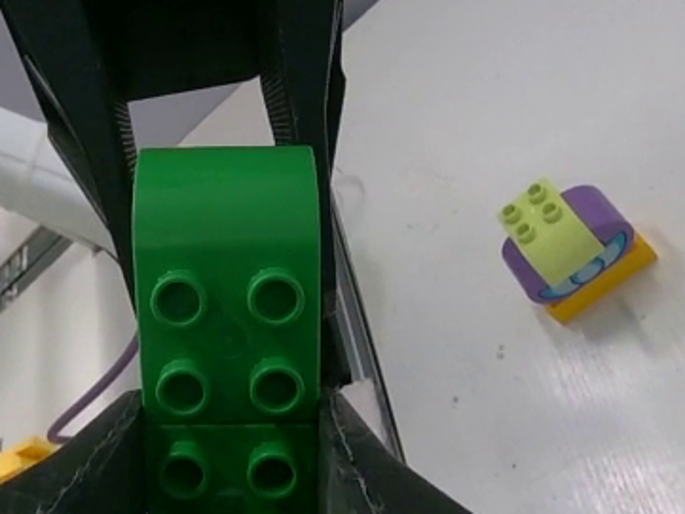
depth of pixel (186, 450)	0.124 metres
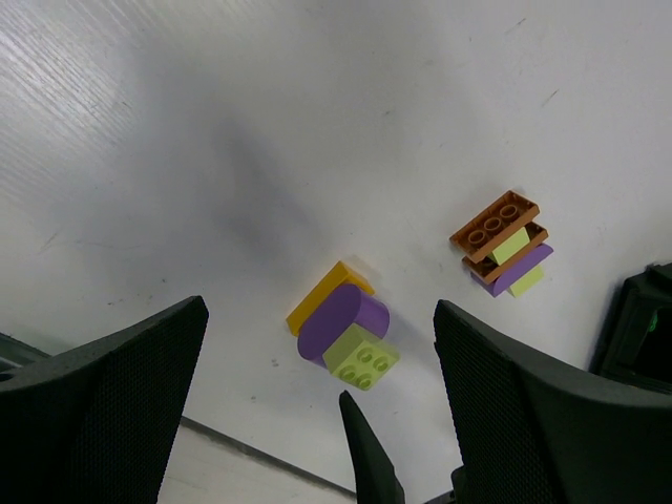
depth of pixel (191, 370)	0.134 metres
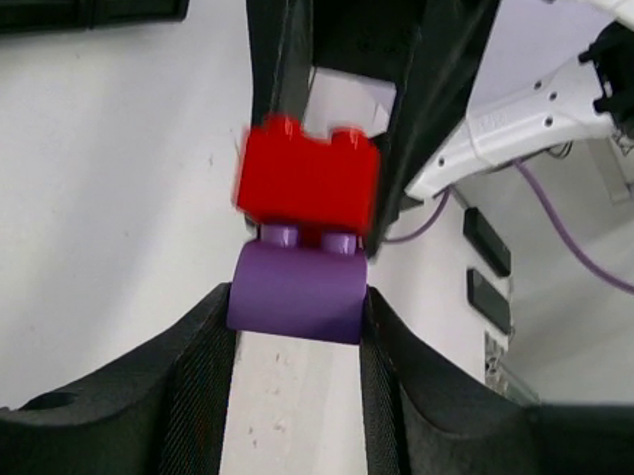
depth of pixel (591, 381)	1.707 metres
